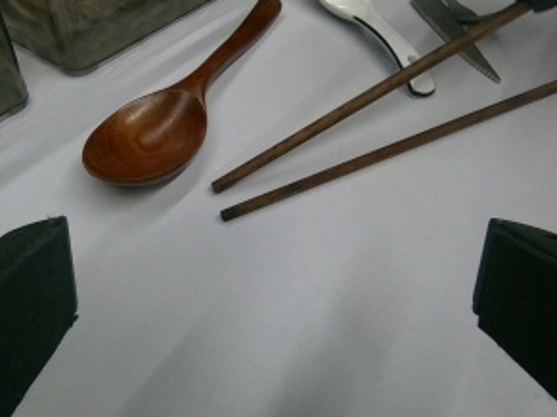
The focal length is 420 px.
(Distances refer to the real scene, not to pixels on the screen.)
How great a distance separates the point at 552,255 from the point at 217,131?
0.14 metres

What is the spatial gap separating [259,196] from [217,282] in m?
0.04

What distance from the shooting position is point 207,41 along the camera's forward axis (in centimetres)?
23.4

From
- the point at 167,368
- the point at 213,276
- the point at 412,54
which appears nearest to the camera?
the point at 167,368

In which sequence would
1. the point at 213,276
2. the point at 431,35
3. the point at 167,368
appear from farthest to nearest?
the point at 431,35, the point at 213,276, the point at 167,368

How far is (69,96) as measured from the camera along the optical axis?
0.19m

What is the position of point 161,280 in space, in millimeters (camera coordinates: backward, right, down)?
(-141, -40, 25)

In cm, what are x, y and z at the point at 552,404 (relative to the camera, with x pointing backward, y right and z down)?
(-13.9, 8.5, 6.2)

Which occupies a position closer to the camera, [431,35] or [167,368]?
[167,368]

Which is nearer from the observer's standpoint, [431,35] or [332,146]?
[332,146]

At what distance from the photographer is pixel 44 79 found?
0.19 meters

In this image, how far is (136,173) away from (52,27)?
0.09 metres

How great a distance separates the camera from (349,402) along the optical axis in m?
0.13

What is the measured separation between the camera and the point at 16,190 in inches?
5.99

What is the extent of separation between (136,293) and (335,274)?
71 millimetres

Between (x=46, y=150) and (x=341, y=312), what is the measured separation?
136 millimetres

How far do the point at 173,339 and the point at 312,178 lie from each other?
8.8cm

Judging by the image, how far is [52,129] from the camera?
6.89 inches

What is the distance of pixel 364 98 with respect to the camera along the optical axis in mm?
189

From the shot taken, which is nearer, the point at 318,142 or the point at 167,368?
the point at 167,368

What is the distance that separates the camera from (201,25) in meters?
0.24

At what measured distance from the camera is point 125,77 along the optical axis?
0.668 ft

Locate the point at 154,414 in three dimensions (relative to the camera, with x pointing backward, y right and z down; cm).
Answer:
(-11.5, -3.5, 5.9)
